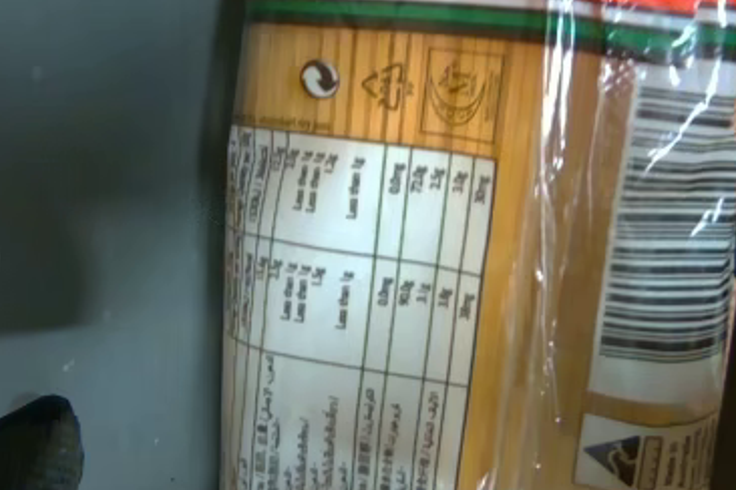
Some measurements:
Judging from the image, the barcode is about 3.7 cm long.
